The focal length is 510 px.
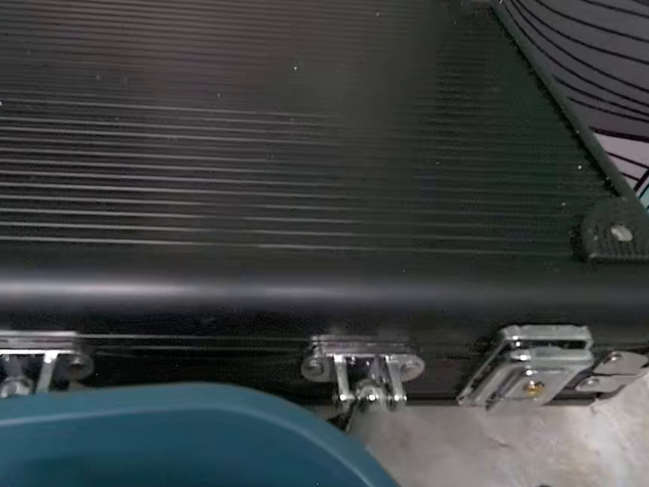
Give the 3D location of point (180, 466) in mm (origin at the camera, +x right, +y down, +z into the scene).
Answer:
(-35, 50, 122)

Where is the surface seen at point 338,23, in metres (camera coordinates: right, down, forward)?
(0.006, -0.097, 0.242)

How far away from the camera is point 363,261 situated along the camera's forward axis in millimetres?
153

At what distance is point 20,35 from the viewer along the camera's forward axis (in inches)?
7.72

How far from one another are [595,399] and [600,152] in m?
0.086

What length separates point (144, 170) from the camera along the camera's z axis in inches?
6.28

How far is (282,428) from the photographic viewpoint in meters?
0.114

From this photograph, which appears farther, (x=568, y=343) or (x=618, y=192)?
(x=618, y=192)

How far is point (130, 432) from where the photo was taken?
4.40 inches

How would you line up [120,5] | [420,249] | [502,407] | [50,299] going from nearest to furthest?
[50,299] → [420,249] → [502,407] → [120,5]

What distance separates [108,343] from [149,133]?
0.070 metres

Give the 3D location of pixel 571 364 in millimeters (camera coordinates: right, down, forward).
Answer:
(74, 34, 171)

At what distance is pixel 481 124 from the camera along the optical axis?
21.0cm

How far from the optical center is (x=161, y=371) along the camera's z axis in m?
0.153

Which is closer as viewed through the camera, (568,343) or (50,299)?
(50,299)

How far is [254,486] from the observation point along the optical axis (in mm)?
126

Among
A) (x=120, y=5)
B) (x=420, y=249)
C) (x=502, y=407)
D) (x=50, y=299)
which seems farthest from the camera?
(x=120, y=5)

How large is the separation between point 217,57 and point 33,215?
4.05 inches

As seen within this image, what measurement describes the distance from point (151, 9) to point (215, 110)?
0.252 feet

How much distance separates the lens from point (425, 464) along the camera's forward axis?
18.5 cm

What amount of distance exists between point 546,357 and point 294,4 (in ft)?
0.595

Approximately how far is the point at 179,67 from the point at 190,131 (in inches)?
1.56

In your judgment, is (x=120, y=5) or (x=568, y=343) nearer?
(x=568, y=343)
